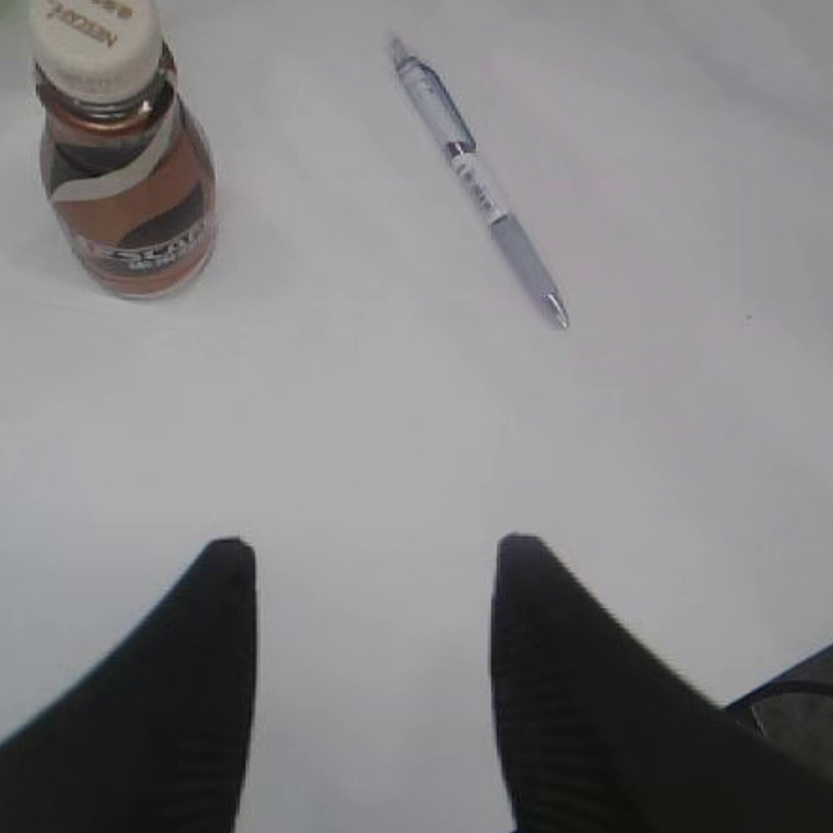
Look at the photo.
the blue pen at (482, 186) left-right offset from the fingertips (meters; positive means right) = 0.050
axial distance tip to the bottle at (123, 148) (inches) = 6.9
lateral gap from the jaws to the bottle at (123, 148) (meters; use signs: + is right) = -0.072
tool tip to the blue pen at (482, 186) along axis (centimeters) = 31.1
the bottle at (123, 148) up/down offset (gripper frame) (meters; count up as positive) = 0.033
